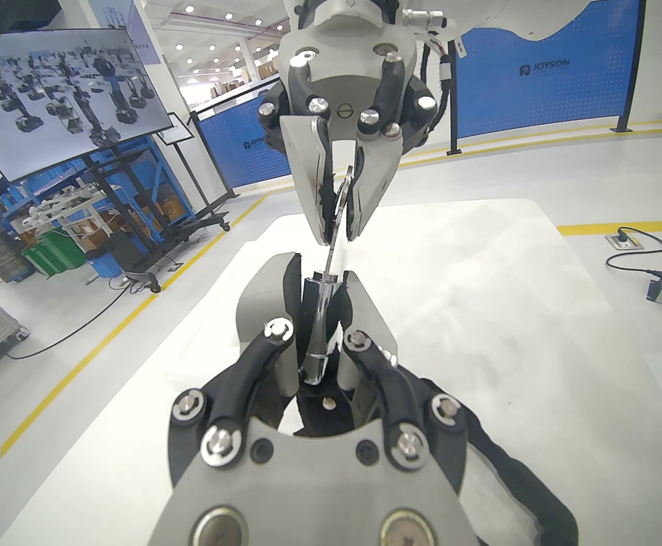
Depth estimate for the chrome lock cylinder at (320, 331), please. (in centimetres)
About 11.4 cm.
Depth check: is pixel (234, 388) in front of pixel (536, 213) from the camera's point of view? (yes/no)
Yes.
Estimate the true distance between pixel (381, 402) and pixel (557, 57). (in centimetres)
About 326.8 cm.
Is pixel (246, 107) less than 660 cm out from the lens? (yes/no)
Yes.
